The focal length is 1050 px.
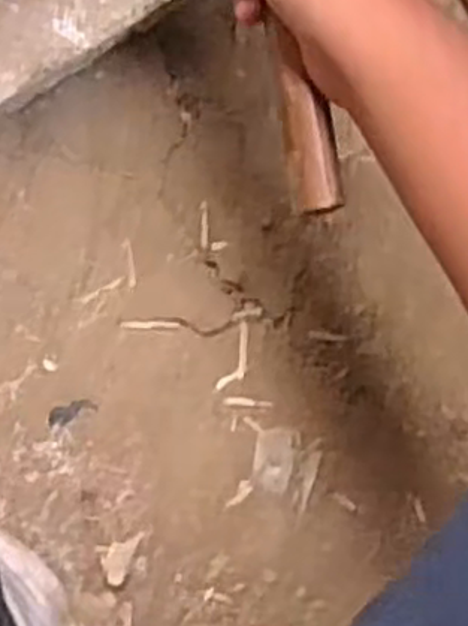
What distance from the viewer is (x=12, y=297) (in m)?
0.623

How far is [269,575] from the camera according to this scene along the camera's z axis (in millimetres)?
662

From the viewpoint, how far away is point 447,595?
365 millimetres

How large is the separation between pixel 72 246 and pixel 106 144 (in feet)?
0.211

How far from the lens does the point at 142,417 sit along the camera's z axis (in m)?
0.642

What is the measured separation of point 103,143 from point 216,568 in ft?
0.875

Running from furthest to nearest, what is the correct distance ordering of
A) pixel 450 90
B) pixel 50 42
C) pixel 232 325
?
pixel 232 325
pixel 50 42
pixel 450 90

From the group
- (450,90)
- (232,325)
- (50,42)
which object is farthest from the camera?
(232,325)

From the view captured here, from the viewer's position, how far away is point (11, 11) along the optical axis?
0.526 metres

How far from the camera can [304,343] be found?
644mm

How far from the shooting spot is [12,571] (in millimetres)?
607

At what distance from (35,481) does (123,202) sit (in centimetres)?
17.6

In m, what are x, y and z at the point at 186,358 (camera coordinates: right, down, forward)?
(-0.029, 0.027, 0.639)

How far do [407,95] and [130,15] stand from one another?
0.762 feet

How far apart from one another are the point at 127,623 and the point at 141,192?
0.854 ft

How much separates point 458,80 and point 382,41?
0.101ft

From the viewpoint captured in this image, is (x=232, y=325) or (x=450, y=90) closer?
(x=450, y=90)

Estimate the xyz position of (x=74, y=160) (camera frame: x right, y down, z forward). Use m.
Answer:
(-0.095, -0.090, 0.614)

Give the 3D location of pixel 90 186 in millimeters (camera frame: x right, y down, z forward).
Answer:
(-86, -75, 618)

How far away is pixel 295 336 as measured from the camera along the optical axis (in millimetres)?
643

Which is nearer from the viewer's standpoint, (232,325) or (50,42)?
(50,42)

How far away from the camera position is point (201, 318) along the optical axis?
0.636 metres
